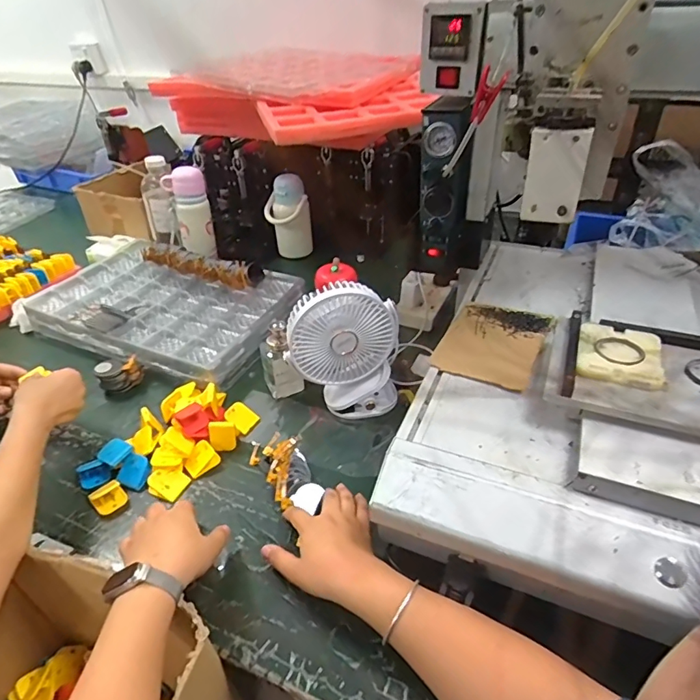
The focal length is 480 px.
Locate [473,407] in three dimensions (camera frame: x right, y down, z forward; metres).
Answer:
(0.132, 0.061, 0.510)

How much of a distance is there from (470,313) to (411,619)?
14.96 inches

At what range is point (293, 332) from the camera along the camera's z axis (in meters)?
0.627

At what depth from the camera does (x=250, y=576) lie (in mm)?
521

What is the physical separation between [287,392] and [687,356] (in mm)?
512

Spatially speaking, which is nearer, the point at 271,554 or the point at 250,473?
the point at 271,554

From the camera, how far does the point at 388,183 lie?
1.073 m

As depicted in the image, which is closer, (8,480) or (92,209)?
(8,480)

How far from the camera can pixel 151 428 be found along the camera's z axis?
664mm

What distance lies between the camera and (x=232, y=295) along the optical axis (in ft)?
3.061

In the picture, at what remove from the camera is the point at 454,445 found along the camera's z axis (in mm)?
471

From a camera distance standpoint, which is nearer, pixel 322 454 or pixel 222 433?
pixel 222 433

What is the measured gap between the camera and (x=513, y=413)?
499 millimetres

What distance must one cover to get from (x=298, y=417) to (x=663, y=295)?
554 millimetres

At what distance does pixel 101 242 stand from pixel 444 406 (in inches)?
38.14

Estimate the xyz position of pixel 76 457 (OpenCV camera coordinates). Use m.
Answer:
(-0.379, 0.148, 0.664)

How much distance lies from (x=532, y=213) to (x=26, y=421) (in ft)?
2.017

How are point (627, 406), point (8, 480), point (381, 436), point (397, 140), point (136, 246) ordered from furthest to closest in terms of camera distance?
point (397, 140)
point (136, 246)
point (381, 436)
point (8, 480)
point (627, 406)

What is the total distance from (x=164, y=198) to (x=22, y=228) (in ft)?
2.102

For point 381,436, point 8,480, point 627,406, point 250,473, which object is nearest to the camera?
point 627,406

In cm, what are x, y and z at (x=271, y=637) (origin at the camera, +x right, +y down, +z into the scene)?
(-7.7, 28.1, 46.9)

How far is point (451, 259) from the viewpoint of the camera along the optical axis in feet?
2.454

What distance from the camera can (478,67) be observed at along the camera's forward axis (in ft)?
1.929
